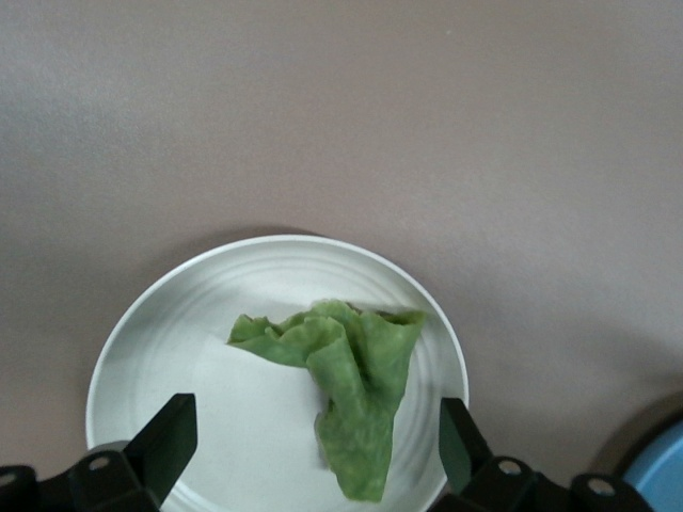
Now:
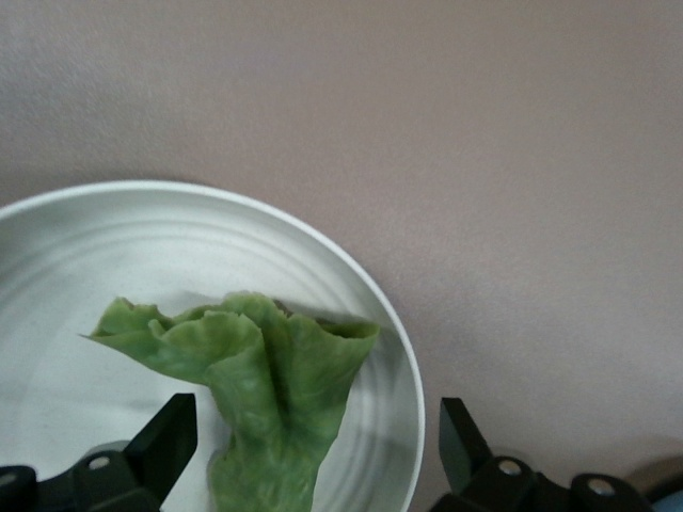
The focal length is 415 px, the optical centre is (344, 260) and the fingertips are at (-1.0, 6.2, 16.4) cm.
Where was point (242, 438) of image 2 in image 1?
[340, 402]
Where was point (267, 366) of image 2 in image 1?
[350, 350]
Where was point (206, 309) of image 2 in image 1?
[304, 316]
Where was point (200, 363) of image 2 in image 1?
[303, 353]
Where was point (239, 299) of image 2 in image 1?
[322, 305]
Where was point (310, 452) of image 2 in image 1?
[386, 407]
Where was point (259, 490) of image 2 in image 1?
[356, 435]
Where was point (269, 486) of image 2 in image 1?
[362, 432]
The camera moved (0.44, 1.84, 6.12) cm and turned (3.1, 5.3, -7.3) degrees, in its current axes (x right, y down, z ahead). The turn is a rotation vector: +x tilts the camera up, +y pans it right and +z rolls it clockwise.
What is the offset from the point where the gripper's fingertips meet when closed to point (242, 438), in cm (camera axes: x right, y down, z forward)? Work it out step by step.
In image 1: (340, 402)
Lens distortion: small
With the camera's turn undone = (340, 402) rotated by (-3.1, -5.3, 7.3) degrees = (281, 424)
Shift in x = 281 − 242 = 39 px
Pixels from centre = 281 − 344 = -63 px
Depth = (focal length × move right − pixels from centre × move ahead) / shift = (415 × 0.44 − (-63) × 6.12) / 39 = (182.6 − (-385.56)) / 39 = 568.16 / 39 = 14.6 cm
Right of the camera = (x − centre x) × depth / focal length = (242 − 344) × 14.6 / 415 = -3.6 cm
Down from the camera = (y − centre y) × depth / focal length = (438 − 260) × 14.6 / 415 = 6.3 cm
From the fingertips = (right, down, depth) − fingertips = (-3.6, 6.3, 14.6) − (-1.0, 6.2, 16.4) = (-2.6, 0.1, -1.8) cm
Between the fingers? maybe
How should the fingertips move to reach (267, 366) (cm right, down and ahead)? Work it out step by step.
In image 1: (350, 350)
Lens distortion: small
With the camera's turn undone = (350, 350) rotated by (-3.1, -5.3, 7.3) degrees = (298, 372)
Shift in x = 298 − 267 = 31 px
Pixels from centre = 298 − 344 = -46 px
Depth = (focal length × move right − pixels from centre × move ahead) / shift = (415 × 0.44 − (-46) × 6.12) / 31 = (182.6 − (-281.52)) / 31 = 464.12 / 31 = 15.0 cm
Right of the camera = (x − centre x) × depth / focal length = (267 − 344) × 15.0 / 415 = -2.8 cm
Down from the camera = (y − centre y) × depth / focal length = (366 − 260) × 15.0 / 415 = 3.8 cm
From the fingertips = (right, down, depth) − fingertips = (-2.8, 3.8, 15.0) − (-1.0, 6.2, 16.4) = (-1.8, -2.4, -1.4) cm
Between the fingers? no
